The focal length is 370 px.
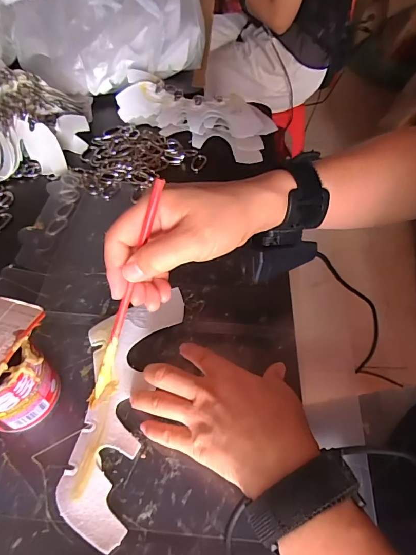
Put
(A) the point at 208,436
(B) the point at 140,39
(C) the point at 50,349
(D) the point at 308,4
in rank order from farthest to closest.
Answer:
(D) the point at 308,4
(B) the point at 140,39
(C) the point at 50,349
(A) the point at 208,436

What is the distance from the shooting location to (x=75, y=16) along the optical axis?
65.4 centimetres

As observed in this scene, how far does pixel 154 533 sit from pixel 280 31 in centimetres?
118.7

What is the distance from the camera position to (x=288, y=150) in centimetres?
156.1

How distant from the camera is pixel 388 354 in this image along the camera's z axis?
1.12 meters

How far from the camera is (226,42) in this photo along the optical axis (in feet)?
4.00

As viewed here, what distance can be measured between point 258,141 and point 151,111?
17.6cm

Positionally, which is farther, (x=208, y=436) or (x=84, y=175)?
(x=84, y=175)

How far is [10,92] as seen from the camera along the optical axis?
1.812 feet

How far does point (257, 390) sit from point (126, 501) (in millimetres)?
131

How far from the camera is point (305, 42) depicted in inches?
42.54

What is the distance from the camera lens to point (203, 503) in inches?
10.43

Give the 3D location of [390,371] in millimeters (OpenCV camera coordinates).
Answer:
(554, 286, 1087)

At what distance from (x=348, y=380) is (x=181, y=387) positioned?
2.926 feet

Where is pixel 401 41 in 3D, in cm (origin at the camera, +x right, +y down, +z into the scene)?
(110.1, -133.1, 212.7)

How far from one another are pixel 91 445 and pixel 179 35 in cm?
64.0

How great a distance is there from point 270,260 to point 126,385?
16.4 centimetres

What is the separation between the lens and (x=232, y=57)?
1.16 m

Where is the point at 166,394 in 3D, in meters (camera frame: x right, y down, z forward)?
(-0.031, 0.089, 0.277)

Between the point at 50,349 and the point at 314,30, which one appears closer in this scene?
the point at 50,349

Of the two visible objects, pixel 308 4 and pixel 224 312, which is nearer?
pixel 224 312

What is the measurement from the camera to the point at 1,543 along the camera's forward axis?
0.828ft

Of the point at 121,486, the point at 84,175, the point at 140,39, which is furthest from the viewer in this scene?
the point at 140,39
